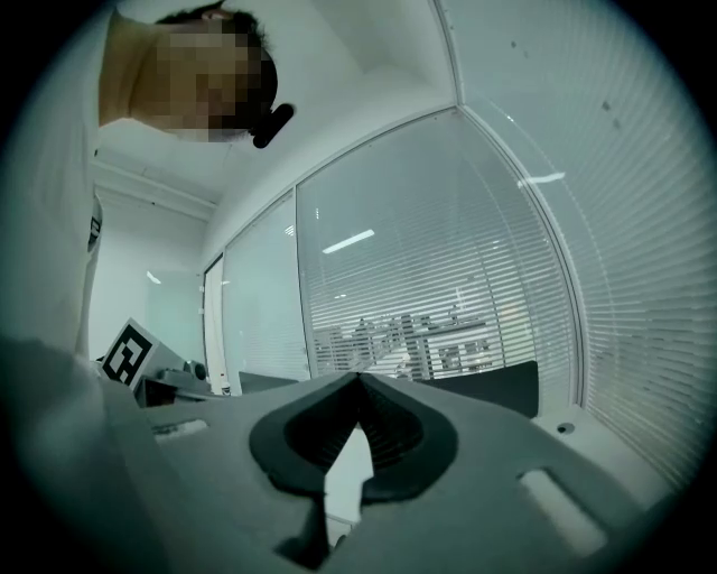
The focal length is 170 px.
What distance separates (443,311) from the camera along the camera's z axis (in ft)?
2.00

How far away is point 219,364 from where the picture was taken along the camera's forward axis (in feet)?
4.44

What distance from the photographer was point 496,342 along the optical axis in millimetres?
500

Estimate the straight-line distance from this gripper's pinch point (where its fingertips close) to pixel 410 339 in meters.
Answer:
0.60

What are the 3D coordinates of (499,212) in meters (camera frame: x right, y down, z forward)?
(0.578, -0.303, 0.549)

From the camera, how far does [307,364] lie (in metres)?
0.84

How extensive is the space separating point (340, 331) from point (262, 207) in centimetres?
127.4

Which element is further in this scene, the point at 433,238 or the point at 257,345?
the point at 257,345

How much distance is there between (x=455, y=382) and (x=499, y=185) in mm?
841

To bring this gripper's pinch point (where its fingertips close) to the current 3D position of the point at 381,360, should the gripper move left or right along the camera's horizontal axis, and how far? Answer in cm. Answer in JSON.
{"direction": "right", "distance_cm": 10.4}

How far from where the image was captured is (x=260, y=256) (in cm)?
121.4

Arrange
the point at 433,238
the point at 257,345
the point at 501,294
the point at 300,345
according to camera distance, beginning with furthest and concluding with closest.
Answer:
1. the point at 257,345
2. the point at 300,345
3. the point at 433,238
4. the point at 501,294

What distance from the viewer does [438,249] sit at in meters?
0.65

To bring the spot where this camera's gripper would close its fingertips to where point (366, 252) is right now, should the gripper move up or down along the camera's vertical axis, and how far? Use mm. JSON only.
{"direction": "up", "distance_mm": 211}

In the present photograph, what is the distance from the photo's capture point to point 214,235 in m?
1.82

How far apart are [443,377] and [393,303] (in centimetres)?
35.2

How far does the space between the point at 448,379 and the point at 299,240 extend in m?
1.05

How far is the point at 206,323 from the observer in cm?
165.0

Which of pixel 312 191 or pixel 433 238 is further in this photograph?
pixel 312 191

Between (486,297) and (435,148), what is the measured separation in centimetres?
80.2

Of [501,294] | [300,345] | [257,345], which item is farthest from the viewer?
[257,345]

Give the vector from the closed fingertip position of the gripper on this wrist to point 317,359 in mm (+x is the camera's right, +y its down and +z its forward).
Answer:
(-204, 325, 717)

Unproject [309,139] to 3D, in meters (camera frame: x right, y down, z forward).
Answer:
(-0.437, -1.312, 1.212)

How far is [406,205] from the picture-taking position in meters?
0.74

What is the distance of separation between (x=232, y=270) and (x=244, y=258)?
0.25m

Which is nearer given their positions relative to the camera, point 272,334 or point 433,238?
point 433,238

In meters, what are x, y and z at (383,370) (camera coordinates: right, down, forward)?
(0.105, 0.355, 0.665)
